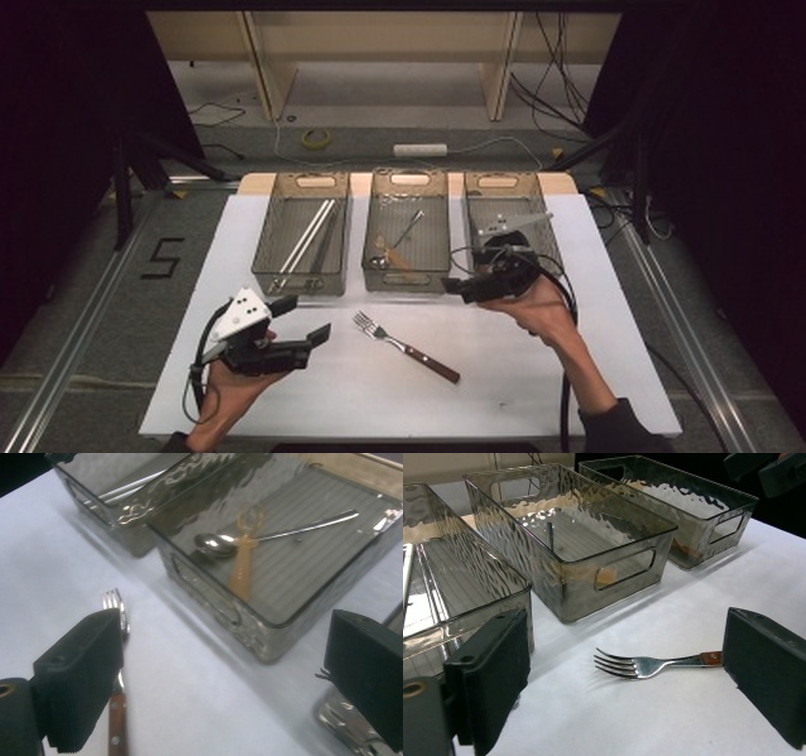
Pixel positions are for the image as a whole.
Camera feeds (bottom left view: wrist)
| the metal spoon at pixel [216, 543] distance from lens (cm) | 28 |
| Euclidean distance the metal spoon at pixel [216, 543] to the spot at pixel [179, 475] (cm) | 8 |
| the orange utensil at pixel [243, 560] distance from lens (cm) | 28 |
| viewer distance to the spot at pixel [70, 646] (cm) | 7 |
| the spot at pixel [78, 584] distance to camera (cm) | 31 |
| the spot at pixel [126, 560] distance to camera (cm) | 32 |
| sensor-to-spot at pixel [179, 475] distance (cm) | 28 |
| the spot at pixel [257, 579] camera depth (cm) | 28 |
